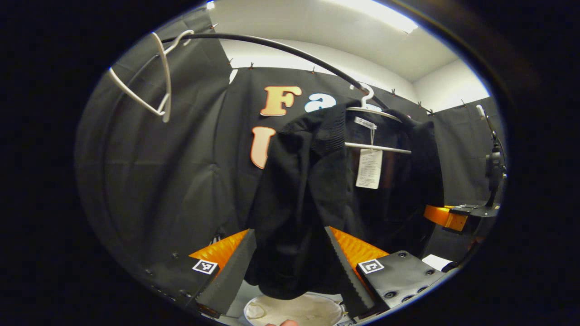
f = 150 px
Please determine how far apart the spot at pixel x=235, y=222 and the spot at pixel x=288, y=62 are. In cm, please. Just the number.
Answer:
161.0
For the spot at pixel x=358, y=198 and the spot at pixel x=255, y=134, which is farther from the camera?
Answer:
spot at pixel x=255, y=134
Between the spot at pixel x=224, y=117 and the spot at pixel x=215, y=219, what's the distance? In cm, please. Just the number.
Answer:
83.5
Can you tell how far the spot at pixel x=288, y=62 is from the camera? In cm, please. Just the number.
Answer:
104.3
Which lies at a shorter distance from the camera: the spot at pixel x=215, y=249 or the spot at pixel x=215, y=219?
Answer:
spot at pixel x=215, y=249
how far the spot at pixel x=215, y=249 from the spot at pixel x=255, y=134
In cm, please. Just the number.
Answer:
91.8
